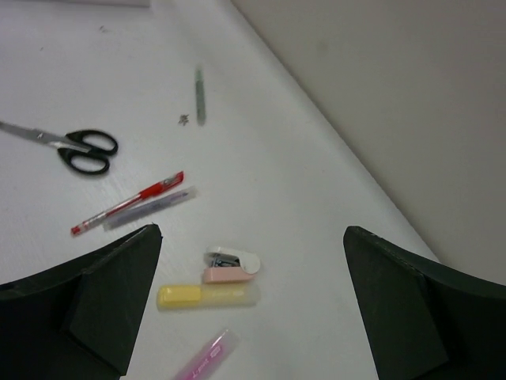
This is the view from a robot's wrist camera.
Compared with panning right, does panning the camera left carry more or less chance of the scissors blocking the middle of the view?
more
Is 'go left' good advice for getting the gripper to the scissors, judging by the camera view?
yes
